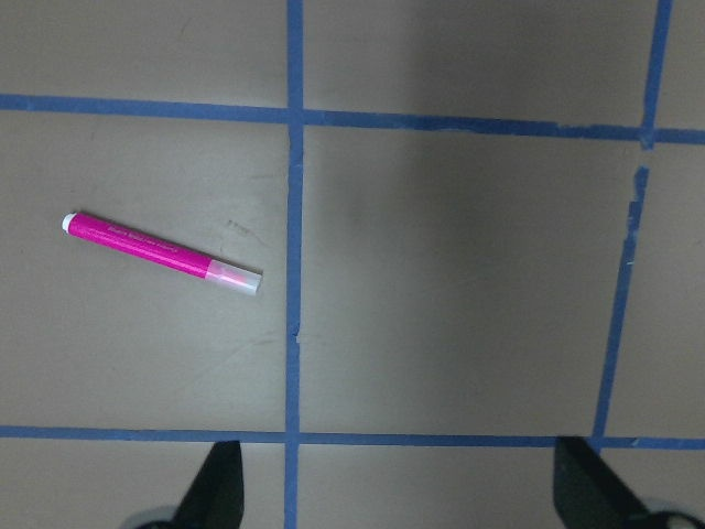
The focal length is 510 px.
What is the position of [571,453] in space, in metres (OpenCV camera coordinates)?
(0.057, 0.049, 0.134)

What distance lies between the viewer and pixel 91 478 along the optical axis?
1.297 ft

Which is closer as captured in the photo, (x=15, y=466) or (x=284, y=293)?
(x=284, y=293)

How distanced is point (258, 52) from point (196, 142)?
7.1 cm

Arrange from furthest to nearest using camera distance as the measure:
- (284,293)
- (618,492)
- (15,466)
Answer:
(15,466)
(284,293)
(618,492)

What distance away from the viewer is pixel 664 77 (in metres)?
0.342

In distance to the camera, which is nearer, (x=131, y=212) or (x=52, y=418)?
(x=131, y=212)

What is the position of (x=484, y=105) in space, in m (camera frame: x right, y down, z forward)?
(0.086, -0.108, 0.341)

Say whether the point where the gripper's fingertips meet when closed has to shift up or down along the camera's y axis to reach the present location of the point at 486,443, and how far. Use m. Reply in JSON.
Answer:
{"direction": "down", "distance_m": 0.082}

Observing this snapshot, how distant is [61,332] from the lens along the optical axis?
366 mm

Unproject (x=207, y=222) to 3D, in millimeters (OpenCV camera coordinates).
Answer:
(-102, -31, 352)

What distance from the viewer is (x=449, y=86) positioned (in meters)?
0.337

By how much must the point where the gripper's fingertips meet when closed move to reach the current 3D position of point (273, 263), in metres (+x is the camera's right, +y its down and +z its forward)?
(-0.070, -0.059, 0.201)

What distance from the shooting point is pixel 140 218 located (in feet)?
1.147

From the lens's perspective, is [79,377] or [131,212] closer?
[131,212]

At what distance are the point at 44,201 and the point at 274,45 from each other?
18.6 centimetres

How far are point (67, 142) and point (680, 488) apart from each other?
1.763 feet

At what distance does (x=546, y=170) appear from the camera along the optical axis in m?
0.353

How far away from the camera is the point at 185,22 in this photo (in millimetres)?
321

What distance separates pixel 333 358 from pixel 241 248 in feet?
0.345

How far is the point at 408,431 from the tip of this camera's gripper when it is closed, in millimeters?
249

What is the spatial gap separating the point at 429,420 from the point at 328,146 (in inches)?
8.67

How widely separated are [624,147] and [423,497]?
0.305 meters

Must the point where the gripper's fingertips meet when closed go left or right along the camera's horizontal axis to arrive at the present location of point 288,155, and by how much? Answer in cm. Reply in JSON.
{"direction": "left", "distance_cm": 5.8}

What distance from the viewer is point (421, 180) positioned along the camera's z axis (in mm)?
351

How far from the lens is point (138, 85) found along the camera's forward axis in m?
0.329

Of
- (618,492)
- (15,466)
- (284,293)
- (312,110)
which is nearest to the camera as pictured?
(618,492)
